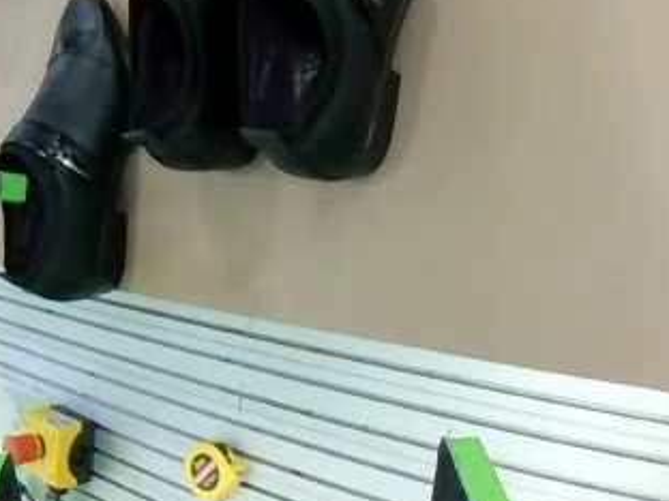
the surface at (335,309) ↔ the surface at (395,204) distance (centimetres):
8.5
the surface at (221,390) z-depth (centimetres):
76.8
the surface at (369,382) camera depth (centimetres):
67.4
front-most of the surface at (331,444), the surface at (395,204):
surface at (395,204)
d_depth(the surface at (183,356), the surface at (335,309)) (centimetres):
26.3
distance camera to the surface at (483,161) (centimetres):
47.5
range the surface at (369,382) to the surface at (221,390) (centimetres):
17.4
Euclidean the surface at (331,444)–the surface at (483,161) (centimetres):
33.3
